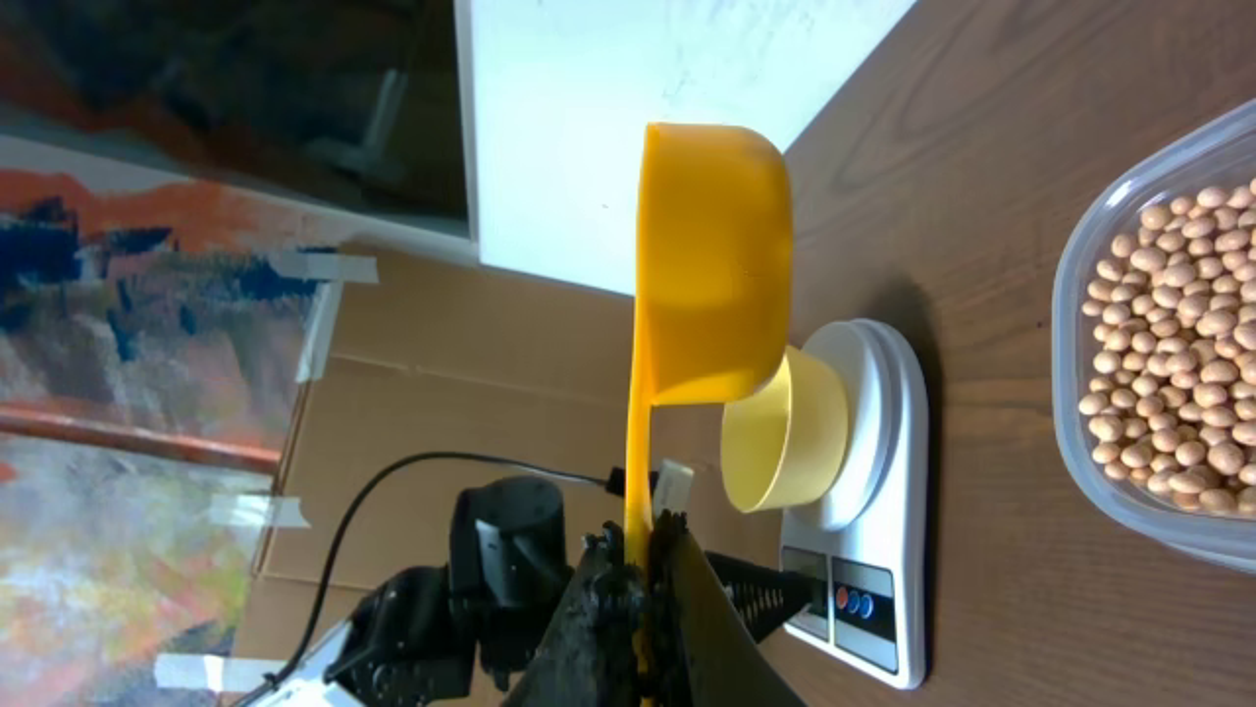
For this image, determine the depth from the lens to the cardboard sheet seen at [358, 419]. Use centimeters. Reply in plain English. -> Looks like 112.5 cm.
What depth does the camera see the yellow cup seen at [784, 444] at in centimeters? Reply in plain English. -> It's roughly 37.2 cm from the lens.
